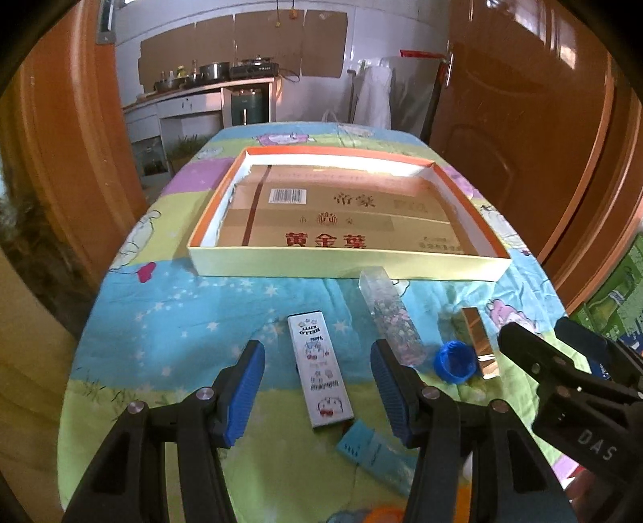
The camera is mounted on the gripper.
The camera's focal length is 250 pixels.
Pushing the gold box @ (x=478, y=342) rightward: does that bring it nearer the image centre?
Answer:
no
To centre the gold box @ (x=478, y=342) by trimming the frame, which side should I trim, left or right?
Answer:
left
